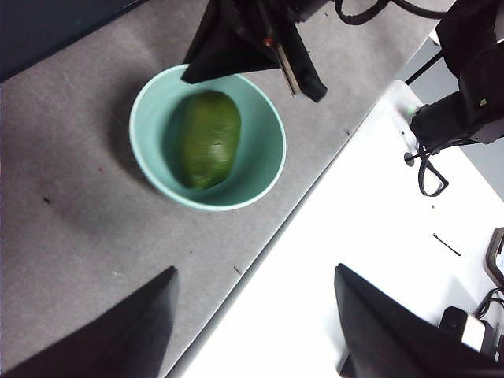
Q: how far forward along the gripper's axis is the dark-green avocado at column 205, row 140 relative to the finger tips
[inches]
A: Estimated 6.8in.
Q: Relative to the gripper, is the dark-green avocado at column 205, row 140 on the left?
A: Yes
